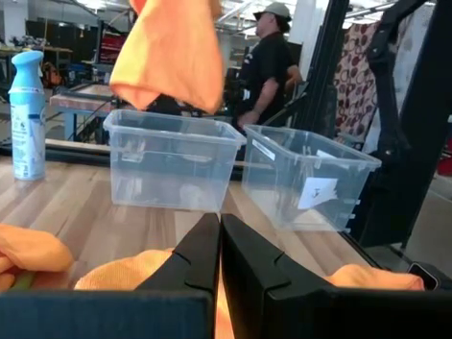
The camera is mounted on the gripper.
Should the orange towel near (124, 274) be slid right or left to be centred horizontally, assuming the camera doesn't move?
right
Does the white-and-blue spray bottle near (28, 114) measure wider than 10 centimetres?
no
Where the orange towel near (124, 274) is the reference, is the white-and-blue spray bottle near (28, 114) right or left of it in the photo?
left
If a person carried the orange towel near (124, 274) to the white-and-blue spray bottle near (28, 114), would they be moving it farther from the camera or closer to the camera?
farther
As the frame is displayed, does the orange towel near (124, 274) sit down or up from the white-and-blue spray bottle near (28, 114)?
down
